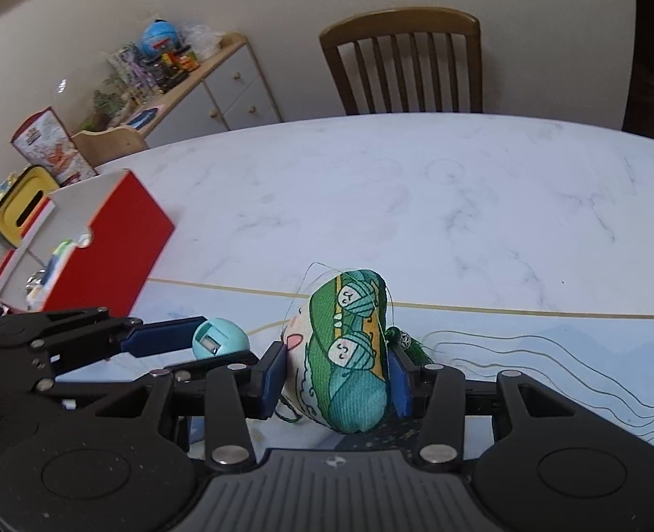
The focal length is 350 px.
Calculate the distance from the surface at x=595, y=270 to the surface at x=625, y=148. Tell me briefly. Around 220mm, point to point.
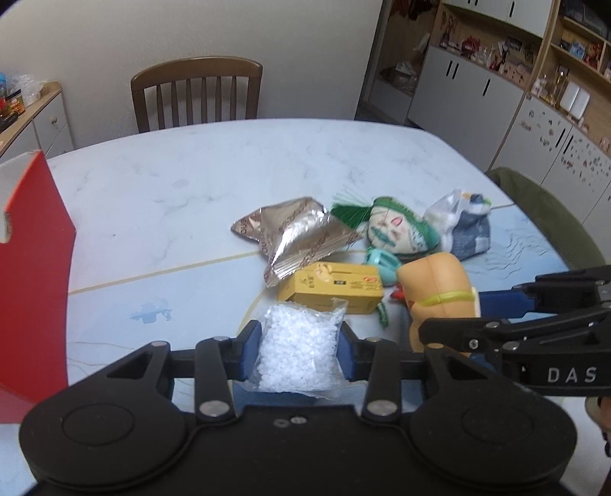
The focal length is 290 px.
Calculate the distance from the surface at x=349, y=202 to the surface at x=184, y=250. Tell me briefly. Around 196mm, point to point.
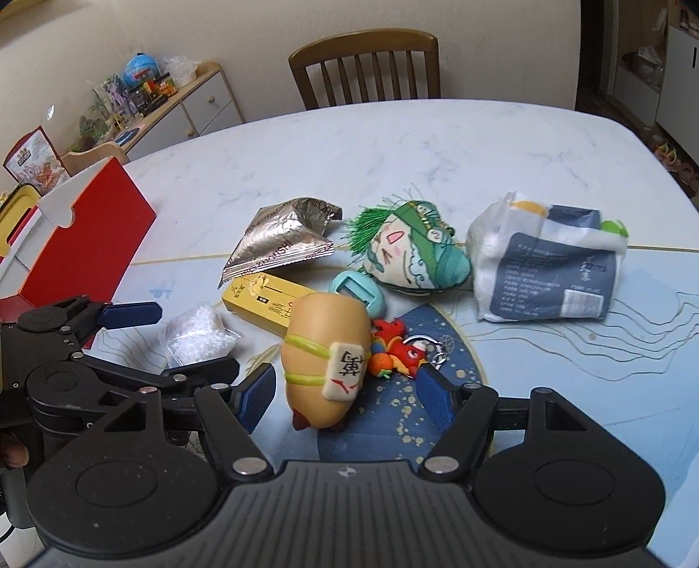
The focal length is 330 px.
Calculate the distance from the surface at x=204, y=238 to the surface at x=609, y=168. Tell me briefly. Around 466mm, point to point.
